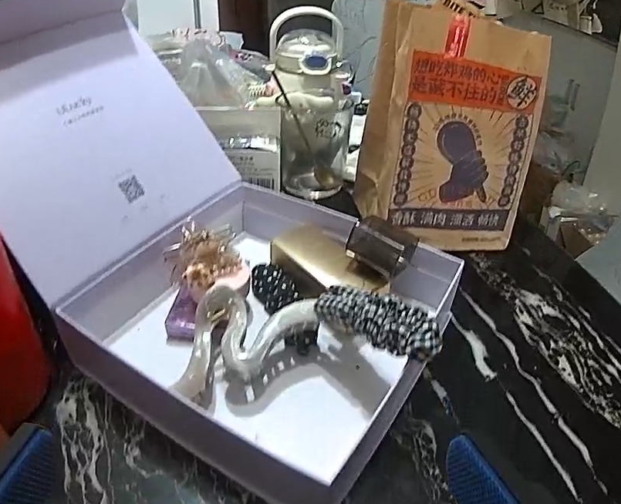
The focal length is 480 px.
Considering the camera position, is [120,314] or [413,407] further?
[120,314]

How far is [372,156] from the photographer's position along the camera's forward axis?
1.510 ft

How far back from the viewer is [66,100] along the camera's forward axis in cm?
34.0

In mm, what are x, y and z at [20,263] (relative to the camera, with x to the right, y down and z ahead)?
(-199, 5, 284)

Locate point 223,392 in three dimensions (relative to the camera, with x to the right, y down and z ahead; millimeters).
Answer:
(-60, 98, 316)

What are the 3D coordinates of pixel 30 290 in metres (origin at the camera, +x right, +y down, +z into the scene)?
(-0.213, 0.027, 0.316)

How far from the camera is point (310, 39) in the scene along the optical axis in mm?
560

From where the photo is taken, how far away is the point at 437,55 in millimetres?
358

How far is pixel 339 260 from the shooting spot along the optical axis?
1.260ft

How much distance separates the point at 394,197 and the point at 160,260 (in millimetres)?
214

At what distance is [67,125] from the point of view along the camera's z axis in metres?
0.34

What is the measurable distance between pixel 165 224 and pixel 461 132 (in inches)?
10.70

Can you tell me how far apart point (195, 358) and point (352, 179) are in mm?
349

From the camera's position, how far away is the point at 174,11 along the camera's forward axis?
937mm

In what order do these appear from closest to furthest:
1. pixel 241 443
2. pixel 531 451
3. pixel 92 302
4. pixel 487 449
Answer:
pixel 487 449 → pixel 241 443 → pixel 531 451 → pixel 92 302

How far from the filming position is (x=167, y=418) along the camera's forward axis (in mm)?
273

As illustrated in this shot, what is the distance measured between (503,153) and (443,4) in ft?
0.49

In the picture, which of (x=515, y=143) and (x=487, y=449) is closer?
(x=487, y=449)

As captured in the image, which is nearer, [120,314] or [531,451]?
[531,451]

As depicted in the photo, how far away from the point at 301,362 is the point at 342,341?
0.128 feet

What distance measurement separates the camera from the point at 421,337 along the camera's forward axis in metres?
0.27

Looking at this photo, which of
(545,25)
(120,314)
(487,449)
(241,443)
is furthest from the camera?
(545,25)

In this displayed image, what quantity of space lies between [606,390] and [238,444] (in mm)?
311
